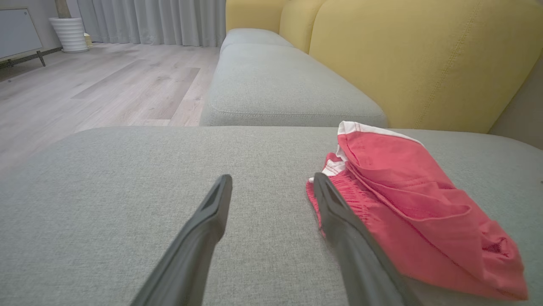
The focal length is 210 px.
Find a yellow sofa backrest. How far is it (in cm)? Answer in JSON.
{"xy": [436, 55], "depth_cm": 51.6}
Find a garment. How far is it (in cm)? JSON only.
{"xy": [449, 247], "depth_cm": 14.5}
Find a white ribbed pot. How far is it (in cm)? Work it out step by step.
Location: (68, 26)
Opposite edges: (58, 36), (83, 30)
Span in the image = sqrt((83 - 58)^2 + (36 - 30)^2) = 26 px
Actual span: about 28.7 cm
Depth = focal length * actual span / span in the image = 210 * 28.7 / 26 = 231.8 cm
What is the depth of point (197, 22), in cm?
310.5
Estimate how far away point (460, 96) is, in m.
0.532
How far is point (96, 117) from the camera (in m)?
1.142
